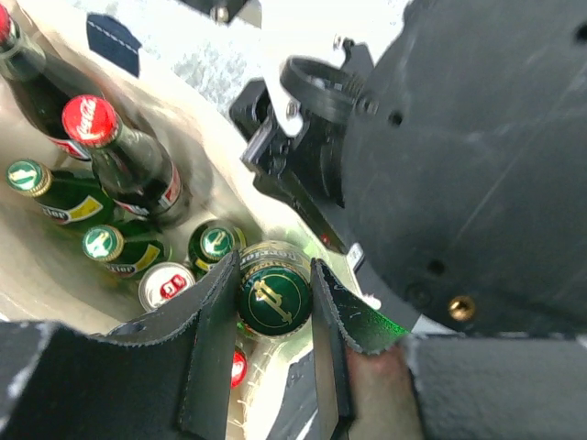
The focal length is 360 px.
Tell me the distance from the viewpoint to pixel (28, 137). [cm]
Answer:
Maybe 34.1 cm.
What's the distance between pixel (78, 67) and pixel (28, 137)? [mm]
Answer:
I'd say 120 mm.
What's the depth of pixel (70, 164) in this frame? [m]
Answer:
Depth: 0.358 m.
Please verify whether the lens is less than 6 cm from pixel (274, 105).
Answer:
No
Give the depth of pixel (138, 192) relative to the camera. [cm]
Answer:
It's 28.0 cm away.
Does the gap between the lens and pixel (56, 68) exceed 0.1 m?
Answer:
Yes
